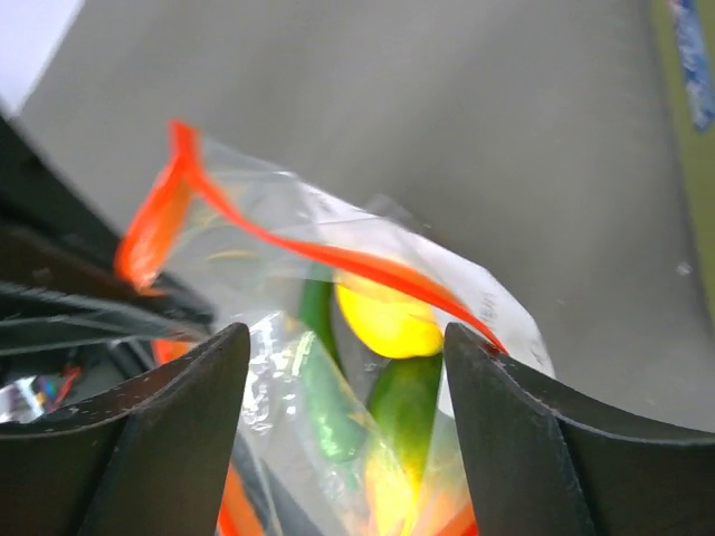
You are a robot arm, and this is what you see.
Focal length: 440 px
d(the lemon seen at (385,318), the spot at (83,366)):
33cm
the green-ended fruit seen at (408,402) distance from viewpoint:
28cm
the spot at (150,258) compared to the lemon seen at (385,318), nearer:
the spot at (150,258)
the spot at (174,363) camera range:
10cm
